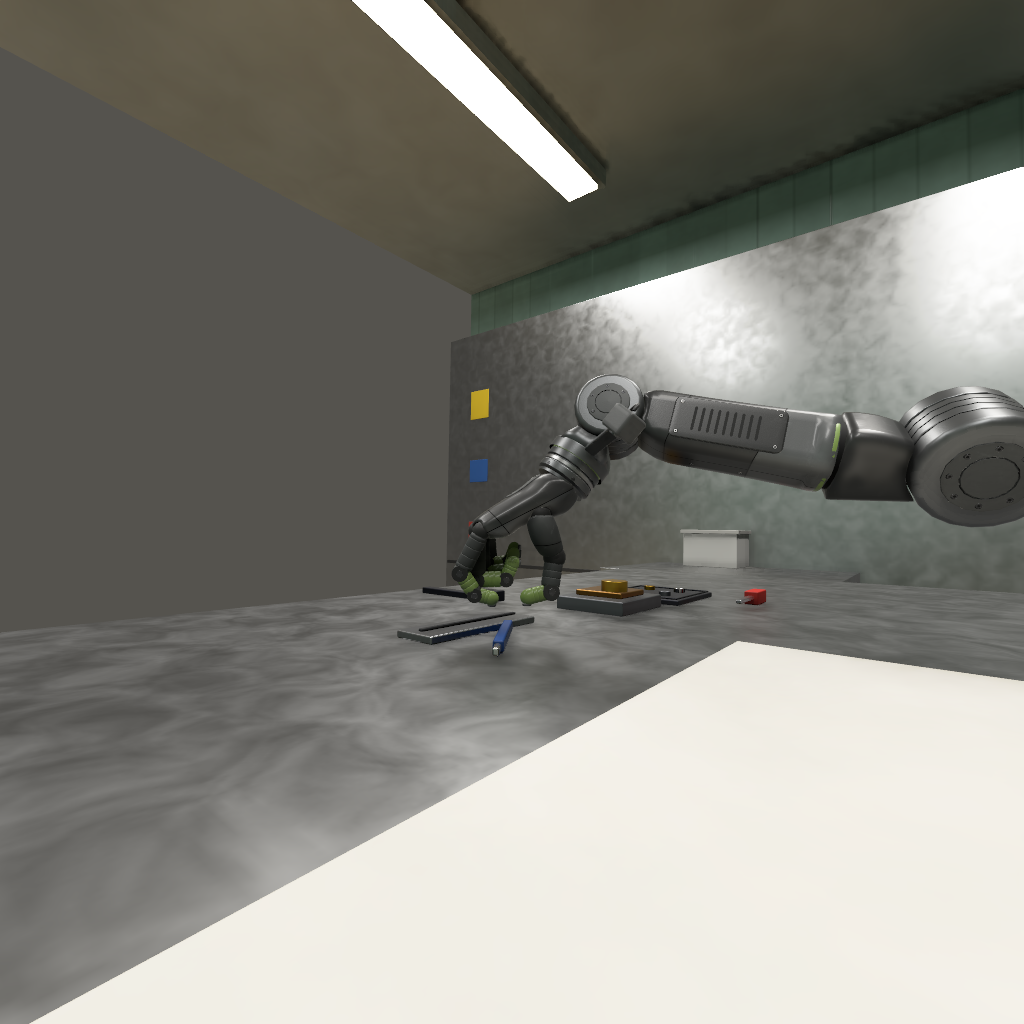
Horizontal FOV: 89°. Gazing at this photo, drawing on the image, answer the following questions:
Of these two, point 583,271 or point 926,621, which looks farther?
point 583,271

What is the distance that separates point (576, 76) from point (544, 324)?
1.139 m

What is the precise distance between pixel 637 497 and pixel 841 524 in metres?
0.869

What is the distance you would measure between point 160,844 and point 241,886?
4.2 centimetres

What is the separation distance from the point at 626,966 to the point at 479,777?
0.426 ft

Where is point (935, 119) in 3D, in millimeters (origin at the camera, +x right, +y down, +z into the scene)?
(2232, -2069, 2725)

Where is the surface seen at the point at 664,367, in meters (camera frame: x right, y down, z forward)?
(0.739, -0.700, 2.506)

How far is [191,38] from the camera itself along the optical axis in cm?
233.8

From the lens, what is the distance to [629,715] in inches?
9.41

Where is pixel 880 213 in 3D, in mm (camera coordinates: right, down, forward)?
(1413, -1144, 1982)

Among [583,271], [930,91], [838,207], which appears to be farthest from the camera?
[583,271]

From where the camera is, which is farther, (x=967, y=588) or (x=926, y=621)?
(x=967, y=588)

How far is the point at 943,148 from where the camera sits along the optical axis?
2709 millimetres

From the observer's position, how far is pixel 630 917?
114 mm

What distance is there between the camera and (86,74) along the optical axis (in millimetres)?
2535

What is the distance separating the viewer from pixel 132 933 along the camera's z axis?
135mm

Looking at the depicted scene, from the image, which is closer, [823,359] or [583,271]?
[823,359]

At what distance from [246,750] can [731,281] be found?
2.621 metres

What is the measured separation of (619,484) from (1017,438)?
226.4cm

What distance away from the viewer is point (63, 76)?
254.8 centimetres

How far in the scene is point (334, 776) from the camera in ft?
0.727

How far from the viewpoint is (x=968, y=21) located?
7.233ft

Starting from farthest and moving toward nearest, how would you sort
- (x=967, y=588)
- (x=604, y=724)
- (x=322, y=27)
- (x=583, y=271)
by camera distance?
(x=583, y=271)
(x=322, y=27)
(x=967, y=588)
(x=604, y=724)
